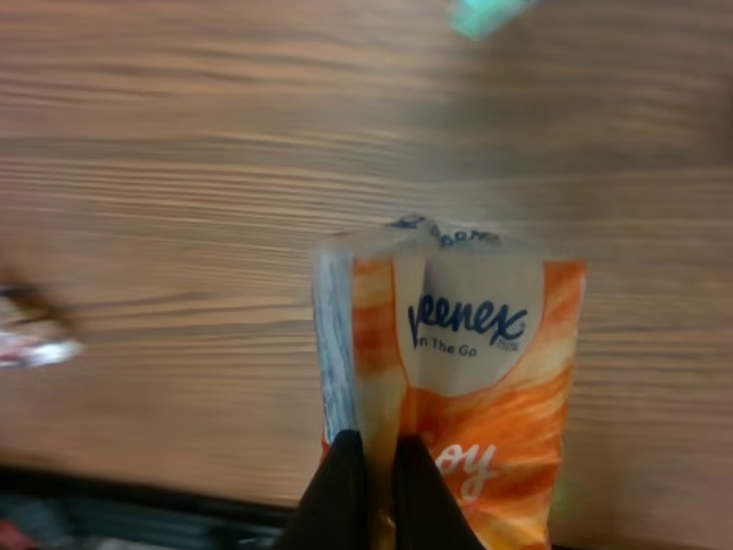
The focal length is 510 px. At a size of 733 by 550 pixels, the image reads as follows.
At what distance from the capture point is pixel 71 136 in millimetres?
262

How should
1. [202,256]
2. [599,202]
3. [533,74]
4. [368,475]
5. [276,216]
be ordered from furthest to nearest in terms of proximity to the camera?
[202,256]
[276,216]
[599,202]
[533,74]
[368,475]

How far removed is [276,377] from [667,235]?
0.766ft

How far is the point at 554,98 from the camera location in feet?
0.661

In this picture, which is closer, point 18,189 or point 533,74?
point 533,74

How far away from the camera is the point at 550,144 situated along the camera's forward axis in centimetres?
21.1

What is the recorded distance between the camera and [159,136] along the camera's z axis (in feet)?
0.824

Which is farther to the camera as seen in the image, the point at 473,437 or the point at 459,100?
the point at 459,100

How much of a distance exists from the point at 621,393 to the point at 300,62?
236 mm

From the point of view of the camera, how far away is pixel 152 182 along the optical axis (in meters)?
0.267

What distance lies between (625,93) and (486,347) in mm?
153

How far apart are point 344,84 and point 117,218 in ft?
0.500

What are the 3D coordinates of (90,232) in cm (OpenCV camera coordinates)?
(-15.6, -2.4, 29.5)

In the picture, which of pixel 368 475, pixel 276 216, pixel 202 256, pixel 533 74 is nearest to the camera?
pixel 368 475

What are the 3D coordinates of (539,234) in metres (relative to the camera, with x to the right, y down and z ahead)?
(0.081, -0.019, 0.235)

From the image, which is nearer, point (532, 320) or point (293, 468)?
point (532, 320)

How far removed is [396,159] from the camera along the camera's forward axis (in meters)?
0.231

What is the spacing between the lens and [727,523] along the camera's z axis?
311mm

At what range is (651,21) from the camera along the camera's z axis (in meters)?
0.180

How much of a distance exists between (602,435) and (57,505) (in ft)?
1.475

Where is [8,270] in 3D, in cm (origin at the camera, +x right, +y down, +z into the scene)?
(-22.4, -0.3, 32.6)

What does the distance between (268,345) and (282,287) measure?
4.7 centimetres

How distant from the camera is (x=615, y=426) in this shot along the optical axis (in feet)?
0.944
